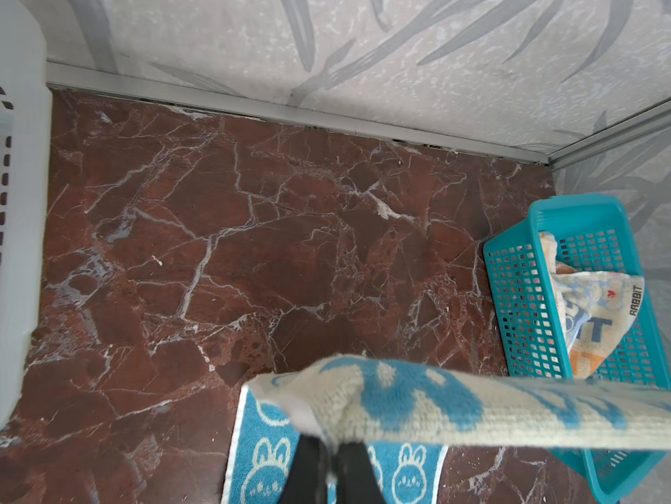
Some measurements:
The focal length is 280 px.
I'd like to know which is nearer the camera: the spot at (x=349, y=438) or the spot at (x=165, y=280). The spot at (x=349, y=438).
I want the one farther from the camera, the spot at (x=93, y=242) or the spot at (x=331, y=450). The spot at (x=93, y=242).
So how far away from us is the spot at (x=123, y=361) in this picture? 10.0 inches.
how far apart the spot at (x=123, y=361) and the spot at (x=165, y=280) 2.9 inches.
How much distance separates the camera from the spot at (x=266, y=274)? 12.5 inches.
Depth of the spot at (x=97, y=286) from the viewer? 10.0 inches.
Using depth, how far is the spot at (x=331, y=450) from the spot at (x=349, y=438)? 0.2 inches.
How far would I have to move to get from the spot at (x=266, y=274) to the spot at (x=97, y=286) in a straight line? 6.0 inches.
